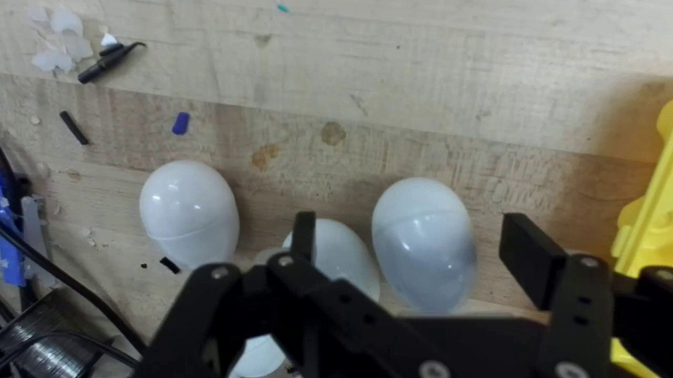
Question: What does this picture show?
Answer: It shows a black gripper over a cluttered wooden work surface with shiny white plastic-looking eggs on it.

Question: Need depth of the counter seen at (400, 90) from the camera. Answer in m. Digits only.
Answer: 0.179

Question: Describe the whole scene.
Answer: Several glossy white egg-shaped objects sit on a worn, light wooden surface, partly blocked by the black gripper at the bottom. Small dark and blue scraps and some translucent white pieces are scattered at the upper left, with cables and a spool of thin silvery wire at the lower left. Part of a bright yellow object is visible at the right edge.

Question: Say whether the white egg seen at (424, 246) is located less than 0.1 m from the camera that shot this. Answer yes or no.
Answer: no

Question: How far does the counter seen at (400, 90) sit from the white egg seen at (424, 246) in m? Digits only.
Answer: 0.073

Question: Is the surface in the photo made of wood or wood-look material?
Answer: Yes, it has a wood grain.

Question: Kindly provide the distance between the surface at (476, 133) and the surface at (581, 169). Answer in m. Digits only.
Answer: 0.051

